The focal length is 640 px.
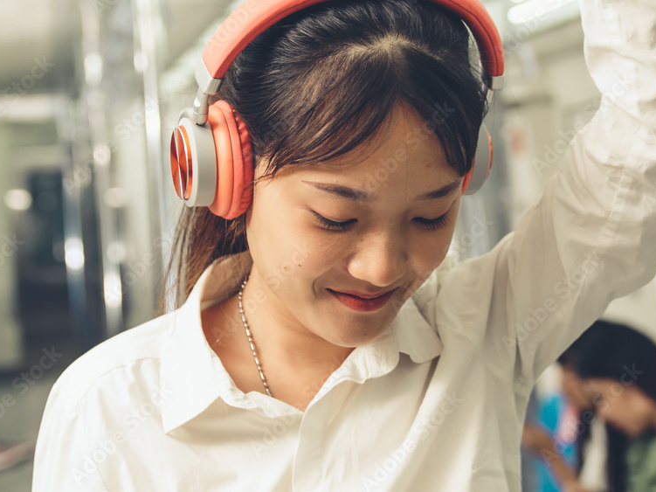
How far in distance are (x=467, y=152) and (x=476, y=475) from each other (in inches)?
17.5

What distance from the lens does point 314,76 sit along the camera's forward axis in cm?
77

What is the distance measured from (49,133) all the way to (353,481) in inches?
114

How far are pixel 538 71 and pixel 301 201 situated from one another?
2195 mm

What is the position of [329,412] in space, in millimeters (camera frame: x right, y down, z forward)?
(3, 233, 888)

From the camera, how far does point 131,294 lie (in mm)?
3297

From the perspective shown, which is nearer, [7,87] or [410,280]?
[410,280]

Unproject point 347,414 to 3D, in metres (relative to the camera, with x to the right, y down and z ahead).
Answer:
(0.03, 0.24, 0.90)

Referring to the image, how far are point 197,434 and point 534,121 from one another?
7.42ft

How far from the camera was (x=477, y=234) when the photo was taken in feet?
8.80

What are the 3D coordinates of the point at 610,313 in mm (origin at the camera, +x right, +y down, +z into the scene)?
(1153, 275, 2569)

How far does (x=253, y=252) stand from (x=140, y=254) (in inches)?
95.0

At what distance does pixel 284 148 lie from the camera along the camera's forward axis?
787 millimetres

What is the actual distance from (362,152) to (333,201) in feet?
0.22

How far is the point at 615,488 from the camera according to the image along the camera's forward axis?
2379 millimetres

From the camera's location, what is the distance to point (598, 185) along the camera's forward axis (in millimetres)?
799

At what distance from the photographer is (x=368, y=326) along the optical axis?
825 millimetres

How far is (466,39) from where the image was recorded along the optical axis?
0.85 m

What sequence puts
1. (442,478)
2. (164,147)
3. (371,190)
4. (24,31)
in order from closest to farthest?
1. (371,190)
2. (442,478)
3. (164,147)
4. (24,31)

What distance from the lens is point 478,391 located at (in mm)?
914

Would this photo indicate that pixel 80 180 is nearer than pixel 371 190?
No

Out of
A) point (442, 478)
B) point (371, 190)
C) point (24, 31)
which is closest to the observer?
point (371, 190)

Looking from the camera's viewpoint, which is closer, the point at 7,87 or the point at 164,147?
the point at 164,147
